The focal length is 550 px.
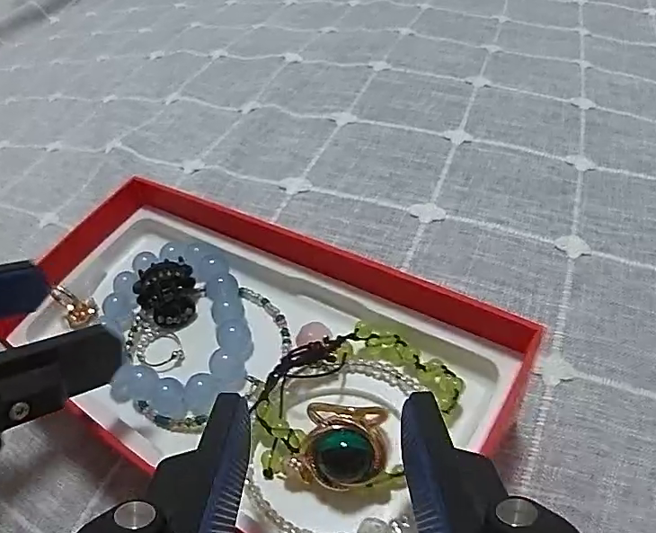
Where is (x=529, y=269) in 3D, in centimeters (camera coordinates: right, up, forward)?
(9.0, -0.1, 23.5)

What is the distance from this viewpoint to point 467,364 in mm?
160

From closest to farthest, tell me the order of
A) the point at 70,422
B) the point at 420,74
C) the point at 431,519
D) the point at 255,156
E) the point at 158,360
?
the point at 431,519, the point at 158,360, the point at 70,422, the point at 255,156, the point at 420,74

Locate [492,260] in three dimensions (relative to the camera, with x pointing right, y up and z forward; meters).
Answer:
(0.074, 0.003, 0.241)

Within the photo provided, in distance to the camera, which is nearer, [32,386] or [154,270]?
[32,386]

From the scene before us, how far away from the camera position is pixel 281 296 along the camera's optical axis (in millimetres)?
194

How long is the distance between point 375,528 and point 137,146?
0.982ft

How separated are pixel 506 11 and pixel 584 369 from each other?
14.89 inches

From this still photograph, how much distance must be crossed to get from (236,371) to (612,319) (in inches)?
6.04

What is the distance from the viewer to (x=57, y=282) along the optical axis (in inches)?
8.17

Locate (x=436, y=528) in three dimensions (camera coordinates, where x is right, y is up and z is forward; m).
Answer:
(0.018, -0.043, 0.083)

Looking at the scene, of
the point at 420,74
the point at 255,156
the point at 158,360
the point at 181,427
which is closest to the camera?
the point at 181,427

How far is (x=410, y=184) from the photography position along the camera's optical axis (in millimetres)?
285

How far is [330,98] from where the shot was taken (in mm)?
356

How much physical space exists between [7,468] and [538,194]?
28.4cm

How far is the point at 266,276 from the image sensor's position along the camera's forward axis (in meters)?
0.198

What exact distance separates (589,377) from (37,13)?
2.598 ft

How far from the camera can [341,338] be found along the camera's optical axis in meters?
0.170

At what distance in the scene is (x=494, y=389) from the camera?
0.152 metres

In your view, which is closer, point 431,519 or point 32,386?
point 431,519

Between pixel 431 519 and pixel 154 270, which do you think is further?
pixel 154 270

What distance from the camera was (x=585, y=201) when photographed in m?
0.260

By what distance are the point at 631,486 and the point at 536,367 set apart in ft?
0.199
